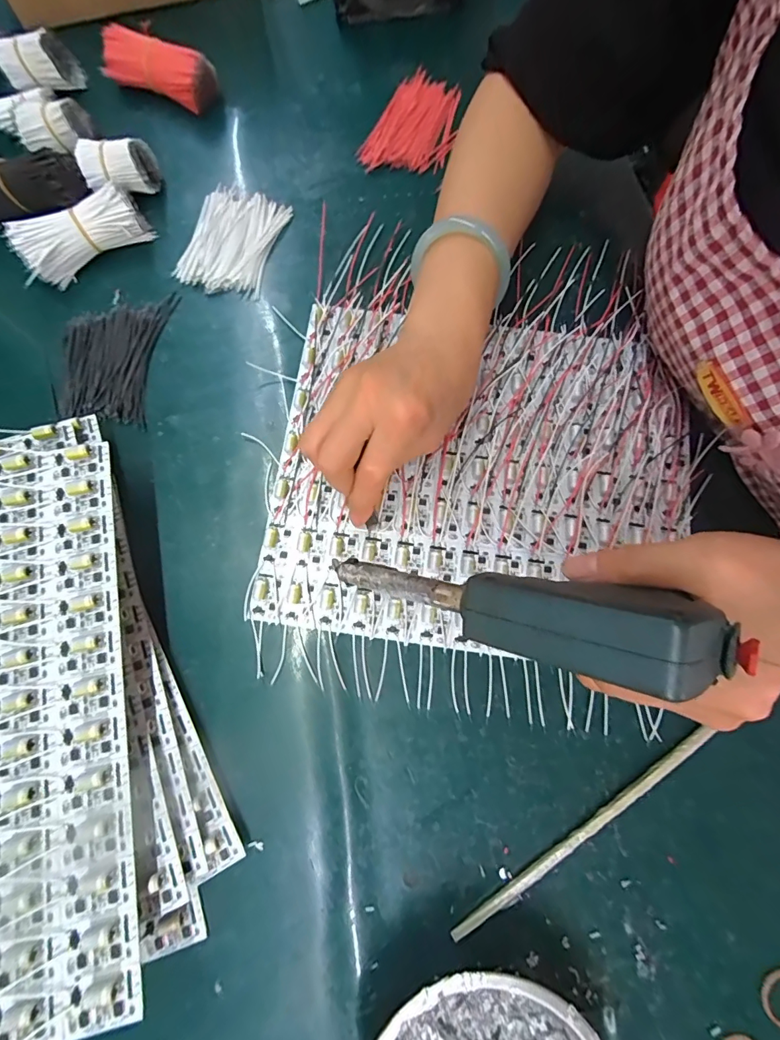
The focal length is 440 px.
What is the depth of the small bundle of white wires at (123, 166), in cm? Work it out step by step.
Opposite edges: (76, 161), (159, 168)
Actual size ≈ 6.6 cm
Size in pixels = √((159 − 76)² + (168 − 161)²) = 83 px
Depth = focal length × actual size ÷ size in pixels = 440 × 6.6 ÷ 83 = 35.0 cm
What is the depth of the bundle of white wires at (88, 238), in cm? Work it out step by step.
Opposite edges: (22, 264), (133, 203)
Actual size ≈ 9.7 cm
Size in pixels = √((133 − 22)² + (264 − 203)²) = 127 px
Depth = focal length × actual size ÷ size in pixels = 440 × 9.7 ÷ 127 = 33.6 cm
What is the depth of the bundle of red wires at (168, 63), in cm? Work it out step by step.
Opposite edges: (102, 45), (219, 92)
Actual size ≈ 10.6 cm
Size in pixels = √((219 − 102)² + (92 − 45)²) = 126 px
Depth = focal length × actual size ÷ size in pixels = 440 × 10.6 ÷ 126 = 37.0 cm
